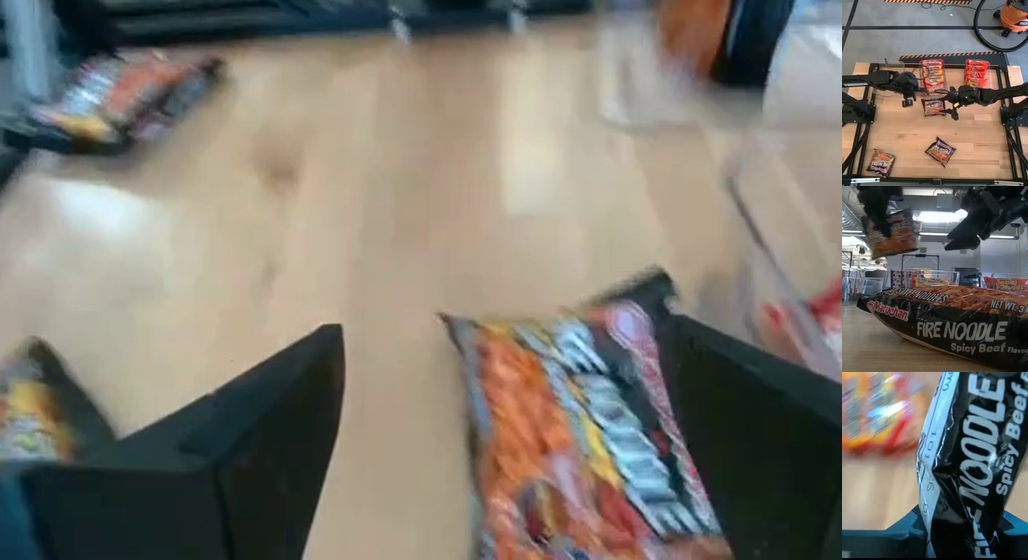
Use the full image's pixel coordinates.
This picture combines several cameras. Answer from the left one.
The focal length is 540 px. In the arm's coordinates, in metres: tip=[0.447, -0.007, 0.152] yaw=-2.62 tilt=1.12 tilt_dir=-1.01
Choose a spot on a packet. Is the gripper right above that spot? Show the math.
Packet: pixel (578, 428)
Where the gripper would land: (500, 540)
Gap right in the picture: about 0.034 m
Gap up in the picture: about 0.039 m
Picture right, in the arm's axes = (cos(yaw), sin(yaw)) = (cos(-2.62), sin(-2.62)) = (-0.867, -0.498)
Picture up, in the arm's axes = (-sin(yaw), cos(yaw)) = (0.498, -0.867)
Move = gap right * picture right + gap up * picture up = 0.034 * (-0.867, -0.498) + 0.039 * (0.498, -0.867) = (-0.010, -0.051) m
New position = tip + move = (0.447, -0.007) + (-0.010, -0.051) = (0.437, -0.058) m
Distance to move = sqrt((-0.010)^2 + (-0.051)^2) = 0.052 m
Lined up (within 0.02 m)? 0.052 >= 0.02, so no
